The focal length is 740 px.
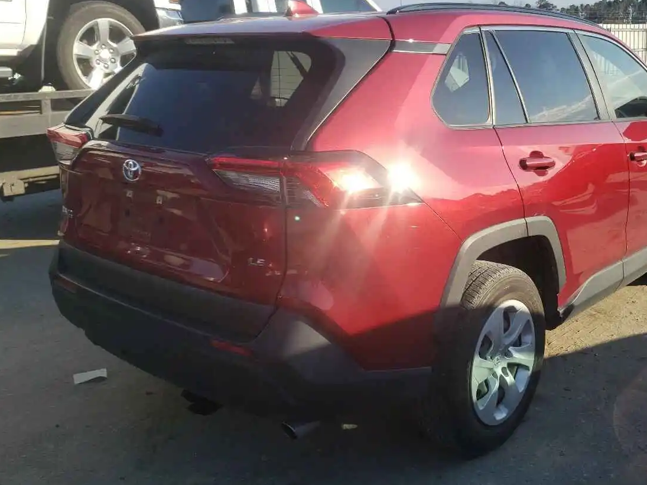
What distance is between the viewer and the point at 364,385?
8.63ft

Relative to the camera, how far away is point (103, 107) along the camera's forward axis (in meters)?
3.28

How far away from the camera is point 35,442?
11.3ft

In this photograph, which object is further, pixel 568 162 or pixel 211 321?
pixel 568 162

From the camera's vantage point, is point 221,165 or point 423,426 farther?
point 423,426

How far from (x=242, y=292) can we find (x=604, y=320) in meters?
2.86

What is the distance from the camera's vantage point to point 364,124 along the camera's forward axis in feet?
8.40

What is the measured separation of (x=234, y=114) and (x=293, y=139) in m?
0.32

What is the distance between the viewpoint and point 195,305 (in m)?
2.69

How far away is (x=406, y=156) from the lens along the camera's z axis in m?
2.63

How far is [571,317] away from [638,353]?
2.61 feet

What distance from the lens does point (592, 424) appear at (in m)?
3.38

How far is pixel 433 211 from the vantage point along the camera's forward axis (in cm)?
267

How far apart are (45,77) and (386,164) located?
4.74 m

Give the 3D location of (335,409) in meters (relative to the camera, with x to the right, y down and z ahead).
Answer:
(0.04, 0.58, 2.62)

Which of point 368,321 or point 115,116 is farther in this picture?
point 115,116

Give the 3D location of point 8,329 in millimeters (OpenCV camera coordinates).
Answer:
(-1932, 529, 4746)

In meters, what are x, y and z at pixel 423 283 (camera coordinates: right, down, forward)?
(0.36, 0.15, 2.69)

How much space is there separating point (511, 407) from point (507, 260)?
2.09ft

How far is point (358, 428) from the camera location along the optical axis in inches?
136

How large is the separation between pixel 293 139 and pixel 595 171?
1732 mm
